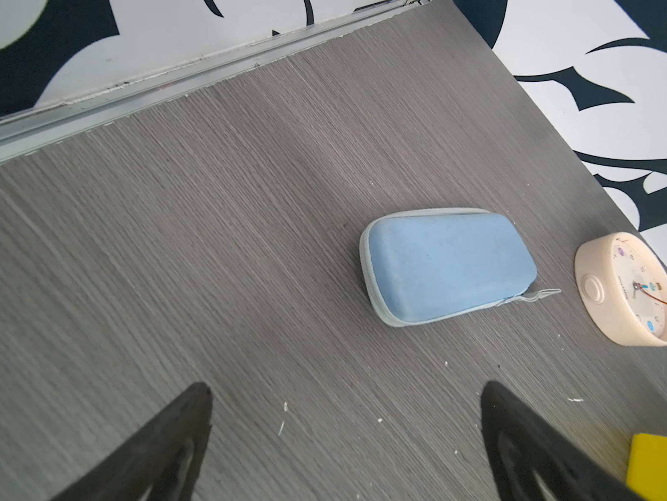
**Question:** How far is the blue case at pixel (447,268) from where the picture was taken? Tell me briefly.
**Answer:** About 20.8 centimeters.

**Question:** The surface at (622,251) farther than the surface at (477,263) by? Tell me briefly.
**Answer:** Close to 11.2 centimeters.

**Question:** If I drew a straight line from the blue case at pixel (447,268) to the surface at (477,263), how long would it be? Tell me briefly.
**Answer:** ~3.4 centimeters

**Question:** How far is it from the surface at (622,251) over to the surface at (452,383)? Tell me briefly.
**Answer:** Straight line: 29.5 centimeters.

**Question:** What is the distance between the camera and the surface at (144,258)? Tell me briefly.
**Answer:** It's about 17.6 centimeters away.

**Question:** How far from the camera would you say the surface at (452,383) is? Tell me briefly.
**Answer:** Estimated at 22.7 centimeters.

